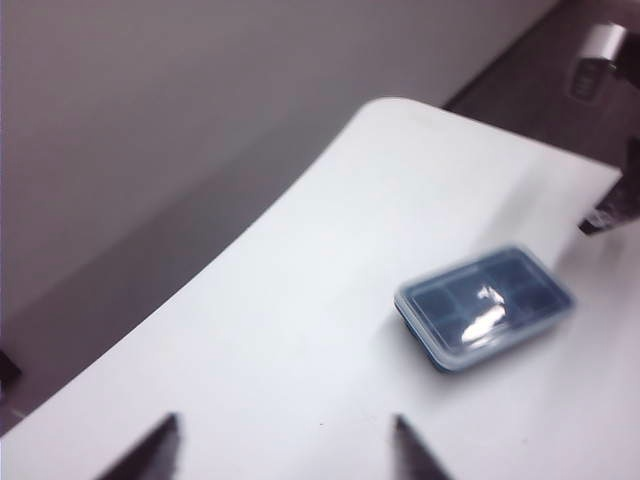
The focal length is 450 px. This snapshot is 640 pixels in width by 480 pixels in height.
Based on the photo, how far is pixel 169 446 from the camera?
86 millimetres

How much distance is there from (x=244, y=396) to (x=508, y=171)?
1.109ft

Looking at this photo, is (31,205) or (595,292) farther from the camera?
(31,205)

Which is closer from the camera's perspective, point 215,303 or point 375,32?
point 215,303

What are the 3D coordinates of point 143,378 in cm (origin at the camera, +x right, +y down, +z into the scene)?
(-12.3, 9.2, 30.4)

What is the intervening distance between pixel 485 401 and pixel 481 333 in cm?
4.4

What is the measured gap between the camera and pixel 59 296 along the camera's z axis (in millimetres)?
670

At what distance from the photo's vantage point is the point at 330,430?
282 millimetres

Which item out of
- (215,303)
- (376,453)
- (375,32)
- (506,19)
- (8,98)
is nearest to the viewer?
(376,453)

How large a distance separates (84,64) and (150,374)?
42.0cm

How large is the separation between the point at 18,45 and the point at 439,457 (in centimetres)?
55.2

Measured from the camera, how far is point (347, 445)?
275mm

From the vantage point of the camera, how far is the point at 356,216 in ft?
1.361

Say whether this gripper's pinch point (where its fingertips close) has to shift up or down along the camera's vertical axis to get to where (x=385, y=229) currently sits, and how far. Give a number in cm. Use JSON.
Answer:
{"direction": "up", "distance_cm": 4.8}

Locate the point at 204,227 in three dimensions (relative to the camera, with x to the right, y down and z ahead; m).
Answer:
(-0.234, -0.026, 0.856)

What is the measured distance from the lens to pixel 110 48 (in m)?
0.560

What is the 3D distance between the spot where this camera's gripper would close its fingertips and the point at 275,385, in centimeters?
21.6

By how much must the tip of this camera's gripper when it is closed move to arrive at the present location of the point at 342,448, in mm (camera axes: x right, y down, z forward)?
(18, 87, 180)

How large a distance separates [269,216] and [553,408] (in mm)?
265

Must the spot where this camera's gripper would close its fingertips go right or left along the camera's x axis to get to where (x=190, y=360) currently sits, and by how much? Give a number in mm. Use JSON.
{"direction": "left", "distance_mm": 86}

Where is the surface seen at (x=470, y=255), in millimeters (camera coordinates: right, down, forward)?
(119, 12, 382)

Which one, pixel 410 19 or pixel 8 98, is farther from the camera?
pixel 410 19

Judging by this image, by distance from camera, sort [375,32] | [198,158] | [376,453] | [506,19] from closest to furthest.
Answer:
1. [376,453]
2. [198,158]
3. [375,32]
4. [506,19]

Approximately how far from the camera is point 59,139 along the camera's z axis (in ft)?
1.846

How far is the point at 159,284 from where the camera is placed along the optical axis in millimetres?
831

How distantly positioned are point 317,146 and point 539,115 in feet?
3.303

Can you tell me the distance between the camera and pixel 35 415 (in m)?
0.286
